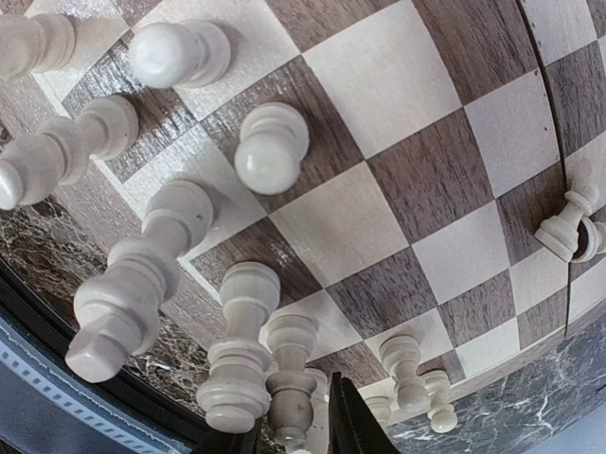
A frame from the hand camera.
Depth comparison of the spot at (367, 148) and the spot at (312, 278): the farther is the spot at (312, 278).
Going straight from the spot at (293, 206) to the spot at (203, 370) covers 12.4 centimeters.
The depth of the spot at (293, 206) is 8.6 centimeters.
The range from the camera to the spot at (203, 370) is 16.2 centimeters.
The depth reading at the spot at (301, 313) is 10.6 centimeters.
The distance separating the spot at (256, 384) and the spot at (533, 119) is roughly 9.9 centimeters.
